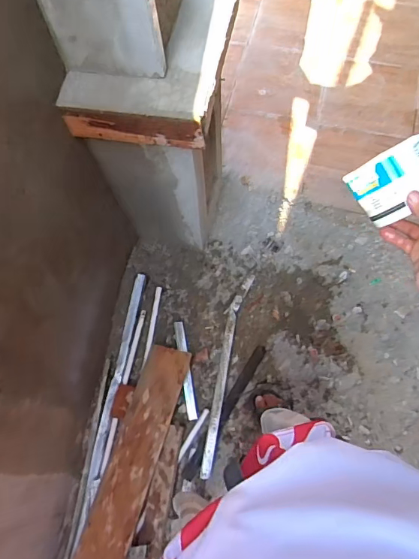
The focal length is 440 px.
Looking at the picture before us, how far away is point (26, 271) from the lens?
0.86 meters

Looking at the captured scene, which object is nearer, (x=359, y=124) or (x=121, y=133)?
(x=121, y=133)

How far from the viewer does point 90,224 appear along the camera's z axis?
1.11m

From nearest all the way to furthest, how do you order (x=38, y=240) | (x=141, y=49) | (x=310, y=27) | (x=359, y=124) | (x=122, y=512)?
(x=141, y=49) < (x=38, y=240) < (x=122, y=512) < (x=359, y=124) < (x=310, y=27)

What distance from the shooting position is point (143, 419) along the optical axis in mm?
1240

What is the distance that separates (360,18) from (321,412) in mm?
1605

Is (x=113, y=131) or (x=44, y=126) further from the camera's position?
(x=113, y=131)

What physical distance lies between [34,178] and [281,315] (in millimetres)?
865

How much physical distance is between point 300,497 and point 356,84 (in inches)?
66.68

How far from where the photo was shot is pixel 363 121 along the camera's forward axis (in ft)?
5.45

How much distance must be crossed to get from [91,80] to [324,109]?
110.0 cm

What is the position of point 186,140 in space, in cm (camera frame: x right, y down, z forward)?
(-4.7, -28.7, 88.4)

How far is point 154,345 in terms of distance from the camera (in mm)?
1345

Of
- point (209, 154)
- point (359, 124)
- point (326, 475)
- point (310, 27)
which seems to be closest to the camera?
point (326, 475)

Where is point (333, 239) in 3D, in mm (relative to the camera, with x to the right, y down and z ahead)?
(425, -139, 1484)

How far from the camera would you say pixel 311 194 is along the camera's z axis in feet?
5.13

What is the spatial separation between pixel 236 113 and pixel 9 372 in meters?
1.23

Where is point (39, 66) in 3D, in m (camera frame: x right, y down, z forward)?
(-0.314, -0.394, 0.781)

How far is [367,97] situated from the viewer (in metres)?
1.67

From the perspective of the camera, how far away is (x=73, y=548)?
1.14m

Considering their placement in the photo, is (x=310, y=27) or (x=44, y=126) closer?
(x=44, y=126)

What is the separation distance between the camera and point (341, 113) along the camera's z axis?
1.66 metres

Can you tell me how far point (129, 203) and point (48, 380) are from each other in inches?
23.70
